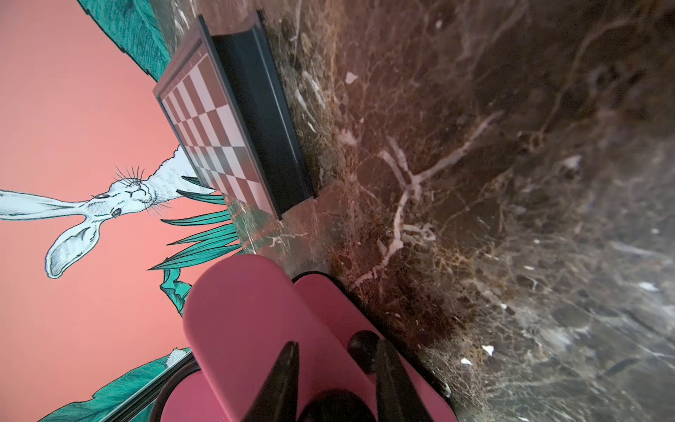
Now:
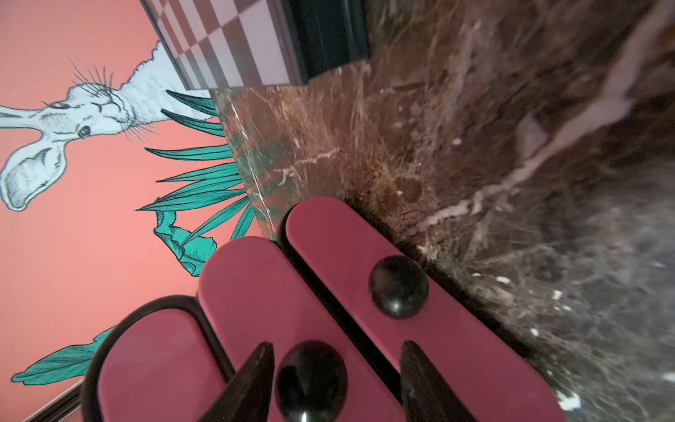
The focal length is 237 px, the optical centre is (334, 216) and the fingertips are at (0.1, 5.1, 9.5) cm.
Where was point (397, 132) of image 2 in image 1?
[334, 232]
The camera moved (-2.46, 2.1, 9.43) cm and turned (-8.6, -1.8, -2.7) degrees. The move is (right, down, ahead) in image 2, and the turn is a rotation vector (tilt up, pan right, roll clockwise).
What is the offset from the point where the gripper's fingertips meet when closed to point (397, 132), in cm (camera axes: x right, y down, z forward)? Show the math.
In image 1: (334, 232)
Lens distortion: small, but non-square pixels can throw off triangulation
Depth by eye ≈ 11.8 cm
Right of the camera ≈ 3.1 cm
Down from the camera ≈ -3.9 cm
Offset = (right, down, depth) − fingertips = (3.1, -3.9, 11.8) − (0.1, 5.1, 9.5) = (3.0, -9.0, 2.3) cm
If I closed now, would that point be between the fingertips? no
